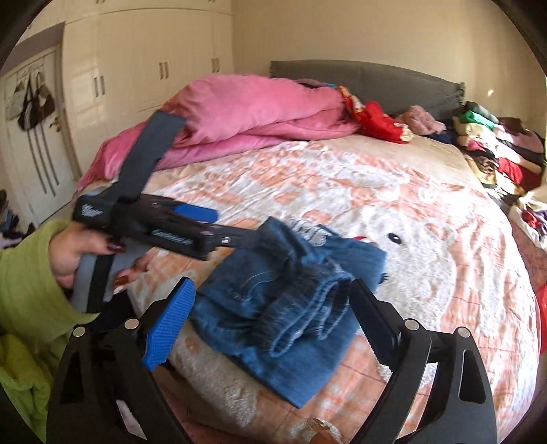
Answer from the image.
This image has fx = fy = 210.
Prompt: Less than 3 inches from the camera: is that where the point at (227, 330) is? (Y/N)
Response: N

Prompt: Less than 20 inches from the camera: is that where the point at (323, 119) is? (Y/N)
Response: N

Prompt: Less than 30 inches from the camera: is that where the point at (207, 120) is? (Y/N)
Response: Y

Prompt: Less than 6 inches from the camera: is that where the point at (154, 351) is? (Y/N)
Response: Y

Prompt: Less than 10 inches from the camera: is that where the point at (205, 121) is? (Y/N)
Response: N

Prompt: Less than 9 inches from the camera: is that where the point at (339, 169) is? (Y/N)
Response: N

